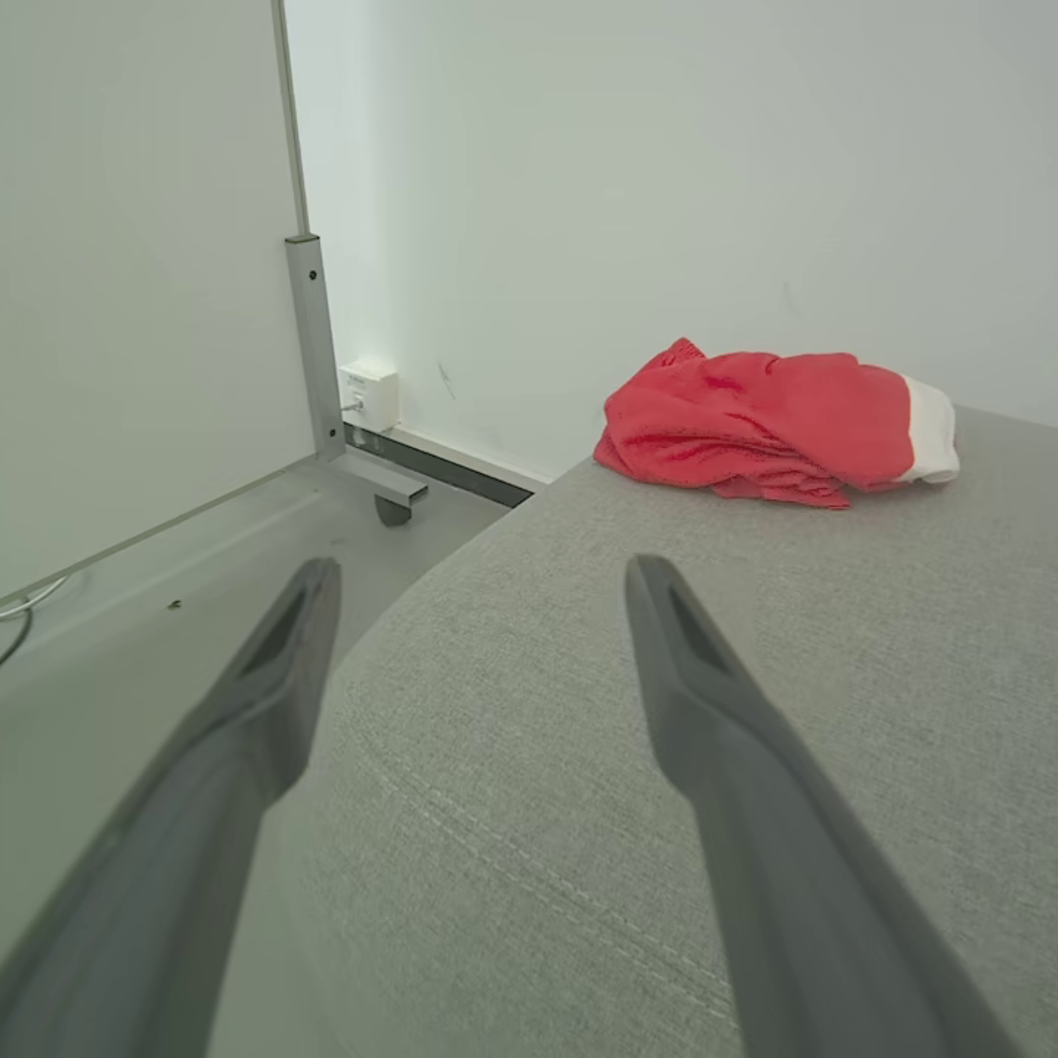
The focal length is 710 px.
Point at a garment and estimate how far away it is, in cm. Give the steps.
Position in the image: (744, 423)
Endpoints: (606, 403), (953, 444)
Size in the image = √((953 - 606)² + (444 - 403)²) = 349 px
True size ≈ 19.0 cm
Distance = focal length × true size / size in the image = 710 × 19.0 / 349 = 38.7 cm
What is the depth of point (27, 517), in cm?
73.5
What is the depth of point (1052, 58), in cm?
51.6
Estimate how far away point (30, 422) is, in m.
0.702
